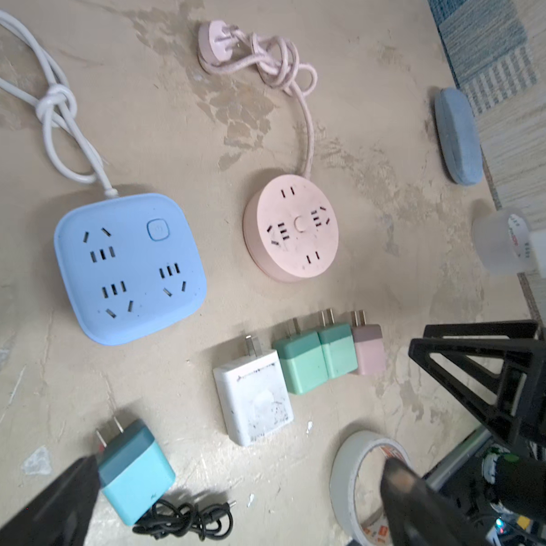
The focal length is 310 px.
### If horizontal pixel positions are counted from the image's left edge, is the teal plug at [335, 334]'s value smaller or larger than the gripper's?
larger

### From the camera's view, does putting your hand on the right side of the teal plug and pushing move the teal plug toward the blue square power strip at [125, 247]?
yes

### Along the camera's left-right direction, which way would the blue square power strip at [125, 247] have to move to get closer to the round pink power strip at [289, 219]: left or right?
right

